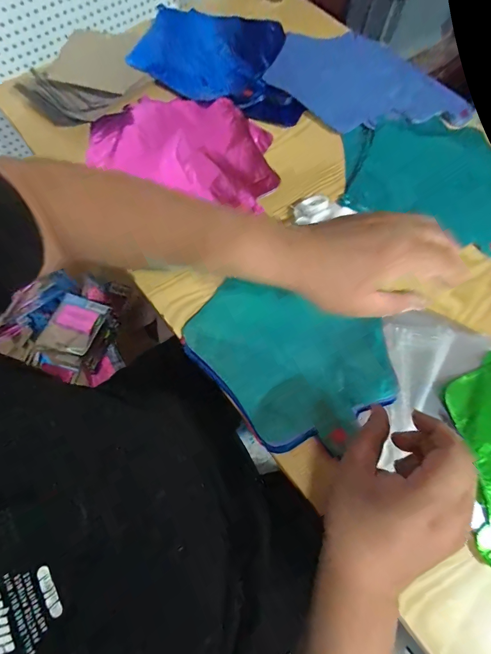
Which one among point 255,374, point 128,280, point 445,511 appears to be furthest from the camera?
point 128,280

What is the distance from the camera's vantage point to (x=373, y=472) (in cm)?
24.7

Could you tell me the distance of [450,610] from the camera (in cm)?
28.8

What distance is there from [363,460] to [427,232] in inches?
7.66

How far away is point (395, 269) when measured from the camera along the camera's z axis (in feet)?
0.82

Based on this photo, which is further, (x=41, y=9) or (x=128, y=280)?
(x=128, y=280)

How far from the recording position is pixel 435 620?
28.3 cm

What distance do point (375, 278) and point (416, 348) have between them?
6.19 inches

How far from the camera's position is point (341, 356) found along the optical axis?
37.1cm

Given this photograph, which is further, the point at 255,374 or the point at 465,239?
the point at 465,239

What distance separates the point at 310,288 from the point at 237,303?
0.405ft

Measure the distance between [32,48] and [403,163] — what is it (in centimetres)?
71.0

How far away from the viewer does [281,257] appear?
28.3 cm

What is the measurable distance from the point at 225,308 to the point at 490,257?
36.2 centimetres

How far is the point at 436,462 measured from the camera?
22.3 cm

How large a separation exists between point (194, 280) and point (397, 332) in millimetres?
255

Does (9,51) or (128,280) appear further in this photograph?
(128,280)

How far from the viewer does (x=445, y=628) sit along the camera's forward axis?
0.28 meters

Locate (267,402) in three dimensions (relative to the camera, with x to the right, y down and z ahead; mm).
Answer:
(26, 89, 369)

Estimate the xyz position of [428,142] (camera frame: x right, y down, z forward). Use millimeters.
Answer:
(283, -286, 483)

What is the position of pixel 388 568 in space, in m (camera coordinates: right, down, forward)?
(0.102, 0.173, 0.223)

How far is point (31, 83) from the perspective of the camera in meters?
0.49

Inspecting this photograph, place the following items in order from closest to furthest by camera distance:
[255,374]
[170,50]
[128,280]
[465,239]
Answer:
[255,374] < [465,239] < [170,50] < [128,280]
